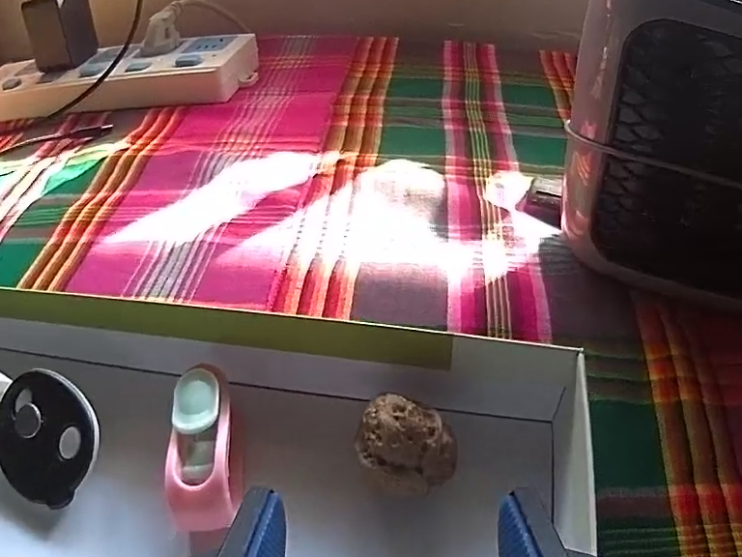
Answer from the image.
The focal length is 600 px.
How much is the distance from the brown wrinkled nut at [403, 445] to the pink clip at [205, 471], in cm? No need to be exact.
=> 5 cm
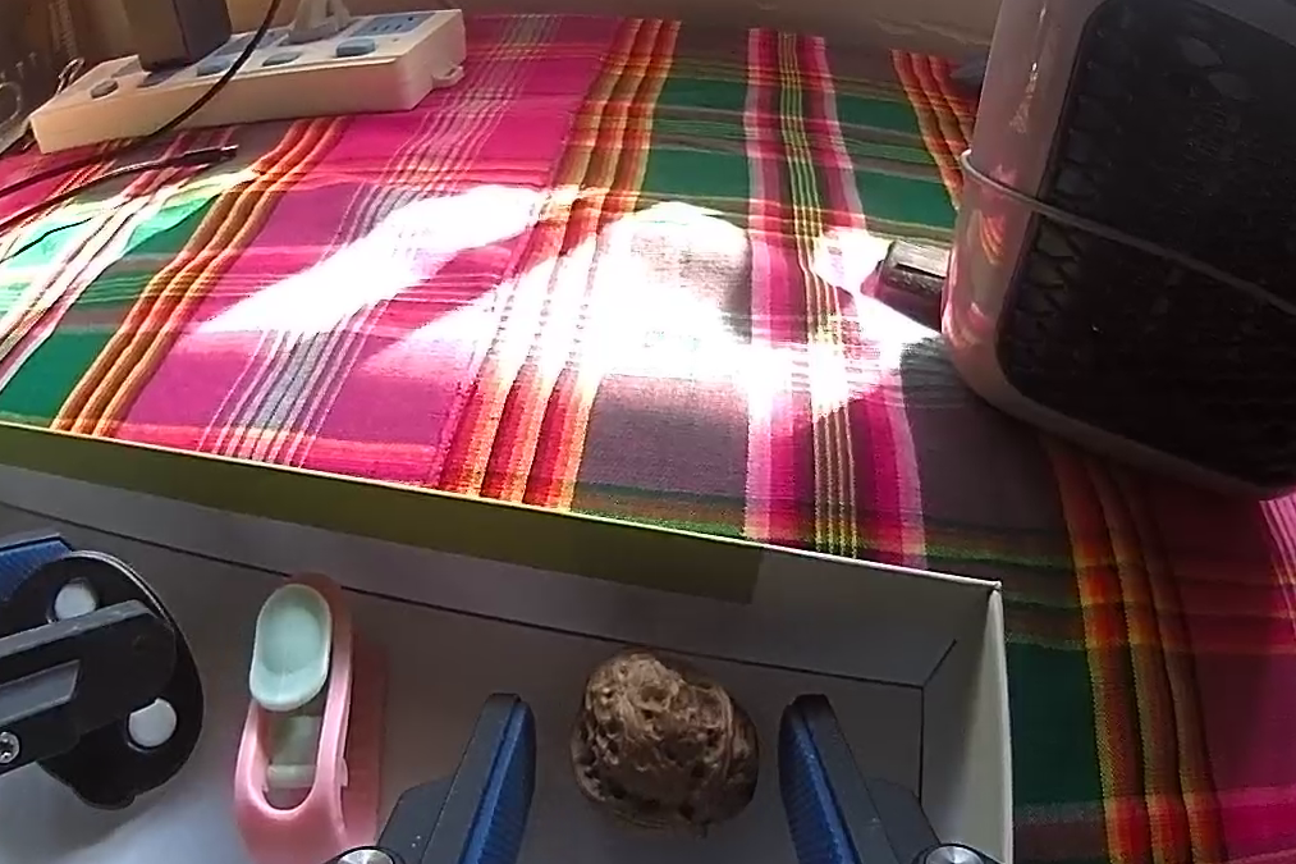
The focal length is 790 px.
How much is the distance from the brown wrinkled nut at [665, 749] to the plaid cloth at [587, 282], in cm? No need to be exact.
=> 15 cm
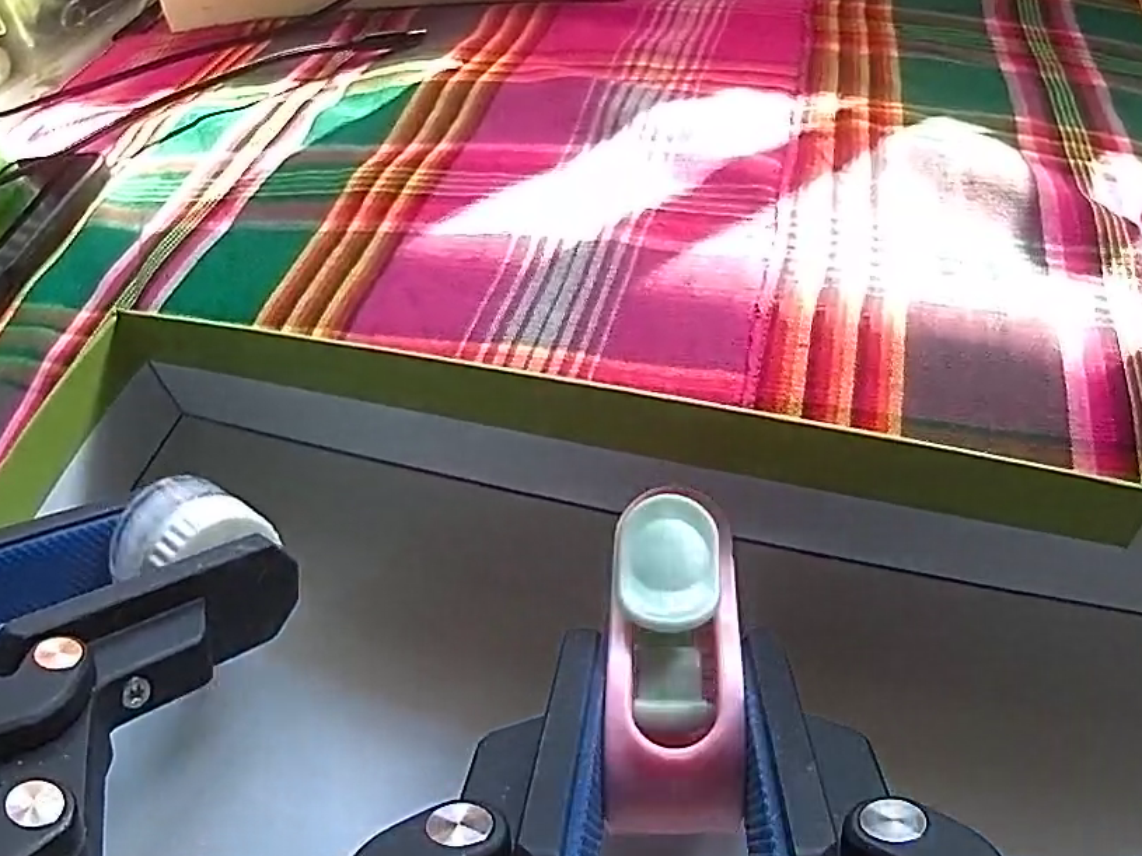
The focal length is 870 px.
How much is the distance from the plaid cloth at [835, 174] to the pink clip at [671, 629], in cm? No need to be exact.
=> 16 cm
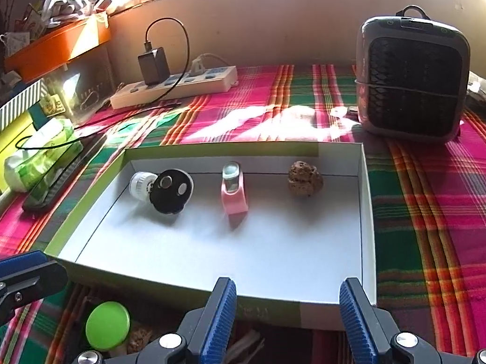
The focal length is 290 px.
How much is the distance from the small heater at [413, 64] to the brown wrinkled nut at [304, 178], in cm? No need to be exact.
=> 16 cm
